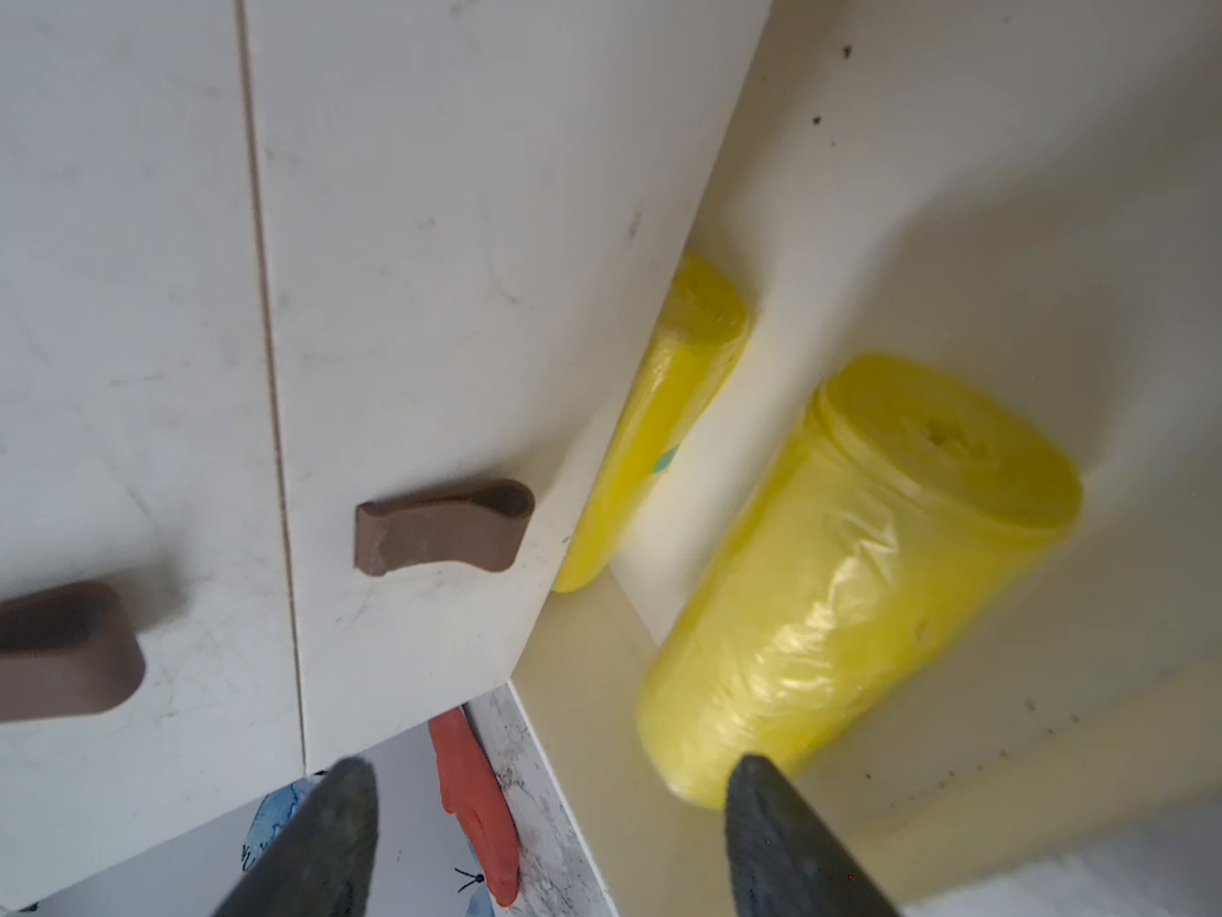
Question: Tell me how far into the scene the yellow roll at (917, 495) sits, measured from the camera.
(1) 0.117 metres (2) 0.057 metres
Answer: 1

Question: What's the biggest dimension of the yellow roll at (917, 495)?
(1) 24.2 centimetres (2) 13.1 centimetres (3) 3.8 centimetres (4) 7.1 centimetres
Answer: 2

